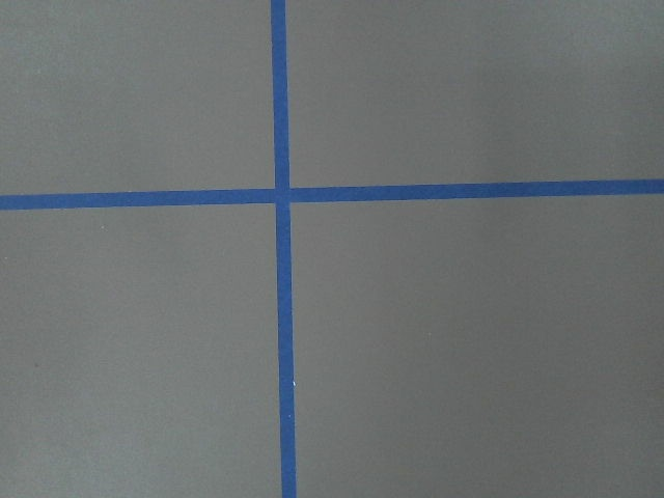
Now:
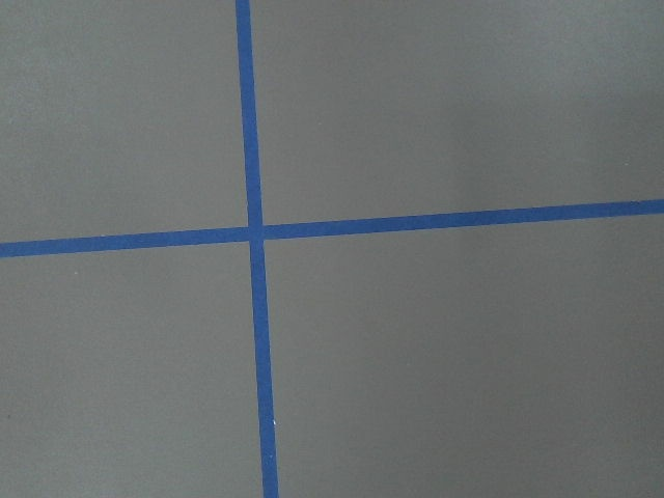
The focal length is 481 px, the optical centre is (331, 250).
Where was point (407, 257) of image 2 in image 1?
[433, 226]
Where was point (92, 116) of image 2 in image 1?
[121, 69]
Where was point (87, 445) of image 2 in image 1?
[112, 395]
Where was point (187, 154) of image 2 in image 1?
[216, 111]
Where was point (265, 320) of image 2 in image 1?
[288, 282]
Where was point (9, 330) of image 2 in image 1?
[38, 280]
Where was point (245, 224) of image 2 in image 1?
[272, 186]
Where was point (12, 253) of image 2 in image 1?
[41, 205]
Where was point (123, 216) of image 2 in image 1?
[151, 172]
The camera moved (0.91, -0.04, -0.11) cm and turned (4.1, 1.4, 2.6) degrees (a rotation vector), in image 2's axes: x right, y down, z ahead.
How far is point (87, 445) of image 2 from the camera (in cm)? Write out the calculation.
In image 1: (112, 395)
Lens distortion: small
Without the rotation = (112, 395) rotated by (-4.1, -1.4, -2.6) degrees = (100, 446)
Shift in x = 100 − 87 = 13 px
Pixels from centre = 100 − 331 = -231 px
Depth = (focal length × move right − pixels from centre × move ahead) / shift = (481 × 0.91 − (-231) × (-0.11)) / 13 = (437.71 − 25.41) / 13 = 412.3 / 13 = 31.7 cm
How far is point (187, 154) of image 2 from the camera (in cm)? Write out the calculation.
In image 1: (216, 111)
Lens distortion: small
Without the rotation = (216, 111) rotated by (-4.1, -1.4, -2.6) degrees = (200, 152)
Shift in x = 200 − 187 = 13 px
Pixels from centre = 200 − 331 = -131 px
Depth = (focal length × move right − pixels from centre × move ahead) / shift = (481 × 0.91 − (-131) × (-0.11)) / 13 = (437.71 − 14.41) / 13 = 423.3 / 13 = 32.6 cm
